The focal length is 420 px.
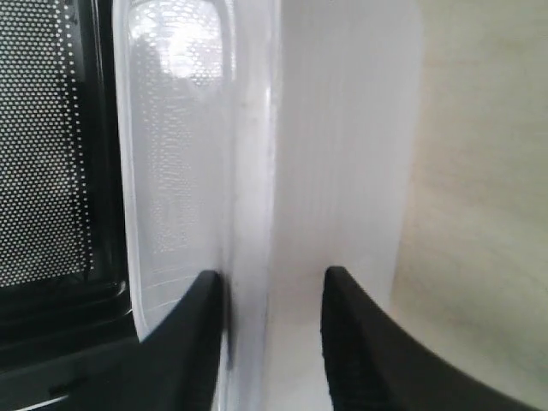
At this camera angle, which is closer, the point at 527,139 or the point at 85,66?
the point at 527,139

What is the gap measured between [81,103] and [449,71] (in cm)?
17.4

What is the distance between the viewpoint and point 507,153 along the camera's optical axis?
4.20 inches

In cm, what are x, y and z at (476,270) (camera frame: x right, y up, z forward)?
(5.6, -2.3, 11.8)

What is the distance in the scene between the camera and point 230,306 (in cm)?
11.0

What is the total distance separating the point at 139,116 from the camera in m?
0.193

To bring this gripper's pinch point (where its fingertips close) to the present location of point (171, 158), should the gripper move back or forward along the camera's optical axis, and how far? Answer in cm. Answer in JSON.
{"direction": "forward", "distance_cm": 7.3}

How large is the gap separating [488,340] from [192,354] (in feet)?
0.284

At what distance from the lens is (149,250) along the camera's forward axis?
21.2 centimetres

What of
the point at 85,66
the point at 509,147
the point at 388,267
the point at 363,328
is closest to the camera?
the point at 363,328

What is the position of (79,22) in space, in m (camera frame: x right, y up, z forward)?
(-0.091, 0.078, 0.201)

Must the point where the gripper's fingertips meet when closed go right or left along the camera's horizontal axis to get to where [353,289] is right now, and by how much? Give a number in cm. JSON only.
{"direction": "right", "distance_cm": 2.0}

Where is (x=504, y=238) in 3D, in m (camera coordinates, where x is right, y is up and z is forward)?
(0.060, -0.013, 0.110)

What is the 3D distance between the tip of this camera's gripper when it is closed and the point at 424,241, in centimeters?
5.1

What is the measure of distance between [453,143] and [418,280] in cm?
4.5

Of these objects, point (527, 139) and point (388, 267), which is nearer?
point (527, 139)

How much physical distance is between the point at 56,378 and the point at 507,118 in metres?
0.253

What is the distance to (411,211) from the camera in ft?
0.434

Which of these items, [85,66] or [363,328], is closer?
[363,328]

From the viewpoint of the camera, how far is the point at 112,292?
0.247 m

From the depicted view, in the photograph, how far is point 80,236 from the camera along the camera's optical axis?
0.762 feet

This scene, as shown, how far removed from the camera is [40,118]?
0.679ft

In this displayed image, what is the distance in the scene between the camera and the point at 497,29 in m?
0.104

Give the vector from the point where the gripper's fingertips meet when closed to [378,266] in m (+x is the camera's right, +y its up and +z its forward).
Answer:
(0.036, 0.005, 0.023)

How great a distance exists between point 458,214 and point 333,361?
0.059m

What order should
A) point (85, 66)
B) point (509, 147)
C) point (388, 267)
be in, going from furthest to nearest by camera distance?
point (85, 66)
point (388, 267)
point (509, 147)

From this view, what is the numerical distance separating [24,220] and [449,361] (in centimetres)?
20.4
